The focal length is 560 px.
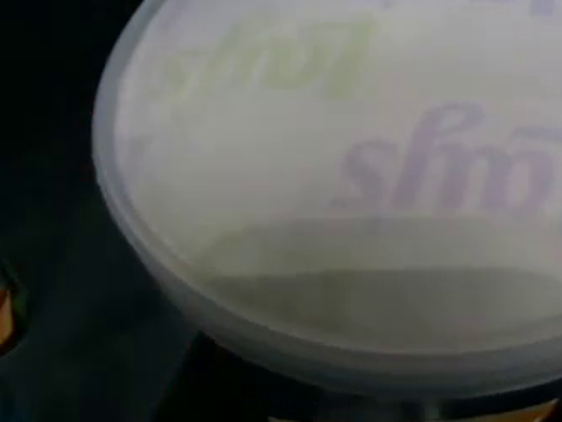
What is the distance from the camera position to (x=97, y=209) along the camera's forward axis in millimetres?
433

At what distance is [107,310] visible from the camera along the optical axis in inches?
14.59

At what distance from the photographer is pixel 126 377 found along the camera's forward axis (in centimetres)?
33.7

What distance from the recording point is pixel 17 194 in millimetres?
433

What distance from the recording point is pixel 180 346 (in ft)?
1.14

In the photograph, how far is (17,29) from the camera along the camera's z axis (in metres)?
0.40

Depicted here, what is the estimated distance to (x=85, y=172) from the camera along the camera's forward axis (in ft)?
1.49
